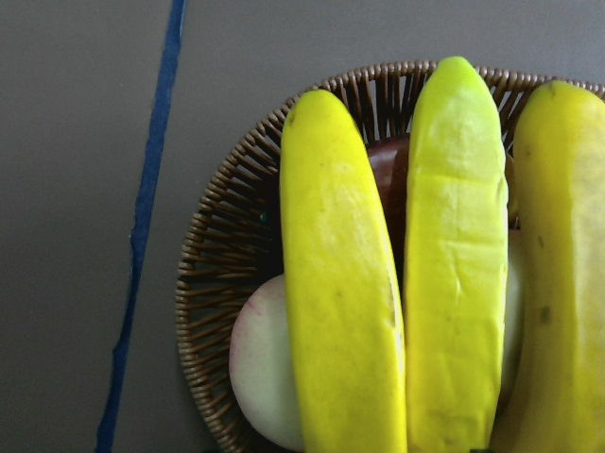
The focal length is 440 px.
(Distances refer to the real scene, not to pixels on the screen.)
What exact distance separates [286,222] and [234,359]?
7.2cm

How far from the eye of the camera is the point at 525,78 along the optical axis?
202mm

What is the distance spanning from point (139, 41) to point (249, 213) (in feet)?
0.406

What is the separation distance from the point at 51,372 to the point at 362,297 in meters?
0.212

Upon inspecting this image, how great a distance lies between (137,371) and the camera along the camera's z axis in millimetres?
255

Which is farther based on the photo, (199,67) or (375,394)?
(199,67)

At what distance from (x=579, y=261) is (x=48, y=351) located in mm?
273

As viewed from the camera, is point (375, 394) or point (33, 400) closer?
point (375, 394)

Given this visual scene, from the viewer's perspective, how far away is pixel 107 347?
256 millimetres

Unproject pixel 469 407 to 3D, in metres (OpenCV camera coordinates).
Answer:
(0.056, 0.061, 0.147)

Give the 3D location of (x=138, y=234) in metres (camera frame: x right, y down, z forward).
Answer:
(-0.096, 0.006, 0.254)

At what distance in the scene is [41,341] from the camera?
25.6cm

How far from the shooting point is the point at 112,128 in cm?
25.4

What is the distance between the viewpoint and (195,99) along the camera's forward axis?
0.828 feet

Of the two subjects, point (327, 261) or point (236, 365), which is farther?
point (236, 365)

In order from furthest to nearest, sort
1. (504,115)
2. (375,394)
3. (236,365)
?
(504,115) > (236,365) > (375,394)

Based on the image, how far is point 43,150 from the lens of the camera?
255mm

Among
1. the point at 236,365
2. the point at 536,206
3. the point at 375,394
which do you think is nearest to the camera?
the point at 375,394

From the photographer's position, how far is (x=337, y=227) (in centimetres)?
14.6

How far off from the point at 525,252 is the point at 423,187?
1.94 inches

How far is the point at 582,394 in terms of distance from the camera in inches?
5.49

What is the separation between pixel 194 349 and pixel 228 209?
0.070 metres

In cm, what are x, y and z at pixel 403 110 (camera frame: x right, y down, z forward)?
(5.0, -5.7, 21.8)
